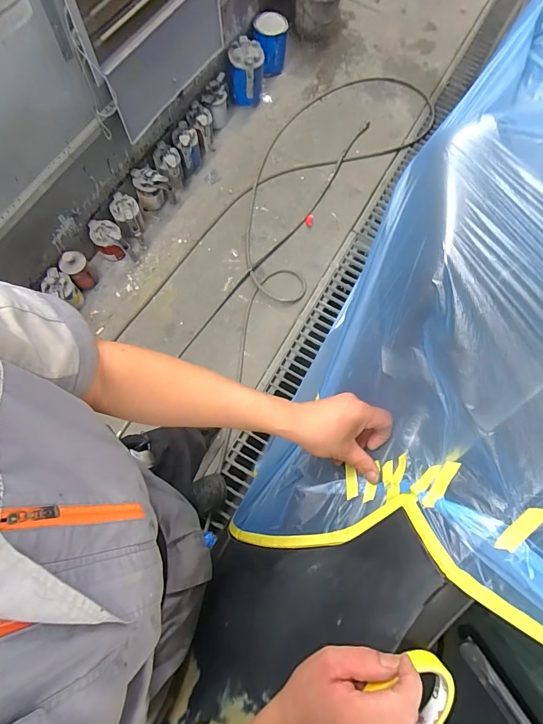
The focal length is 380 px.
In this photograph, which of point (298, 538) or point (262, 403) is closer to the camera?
point (262, 403)

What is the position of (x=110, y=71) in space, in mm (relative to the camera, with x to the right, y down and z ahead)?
(-525, -946, 1224)

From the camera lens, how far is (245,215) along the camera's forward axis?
1.72 m

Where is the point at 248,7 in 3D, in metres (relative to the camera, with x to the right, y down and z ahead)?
(-0.110, -1.719, 1.822)

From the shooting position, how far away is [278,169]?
5.914 ft

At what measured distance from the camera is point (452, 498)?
35.8 cm

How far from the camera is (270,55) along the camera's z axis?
186.2 centimetres

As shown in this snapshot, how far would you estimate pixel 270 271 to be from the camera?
1.63 m

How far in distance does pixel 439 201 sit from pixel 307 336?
119.8 centimetres

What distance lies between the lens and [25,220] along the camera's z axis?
4.120ft

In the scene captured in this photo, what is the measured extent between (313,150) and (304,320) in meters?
0.88

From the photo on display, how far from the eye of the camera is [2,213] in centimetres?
115.8

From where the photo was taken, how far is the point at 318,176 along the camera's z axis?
1.78 meters

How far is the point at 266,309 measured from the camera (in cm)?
158.0

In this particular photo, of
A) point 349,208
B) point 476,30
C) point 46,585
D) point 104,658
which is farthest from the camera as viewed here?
point 476,30

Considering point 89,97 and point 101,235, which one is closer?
point 89,97

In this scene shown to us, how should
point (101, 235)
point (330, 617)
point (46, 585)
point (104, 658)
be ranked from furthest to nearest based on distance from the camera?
point (101, 235) → point (330, 617) → point (104, 658) → point (46, 585)

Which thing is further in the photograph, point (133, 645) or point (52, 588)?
point (133, 645)

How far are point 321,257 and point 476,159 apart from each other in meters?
1.32

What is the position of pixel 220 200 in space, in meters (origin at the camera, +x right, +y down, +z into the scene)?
(-0.233, -0.746, 1.731)

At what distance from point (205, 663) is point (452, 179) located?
621mm

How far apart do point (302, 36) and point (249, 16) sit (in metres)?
0.34

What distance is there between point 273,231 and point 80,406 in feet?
5.02
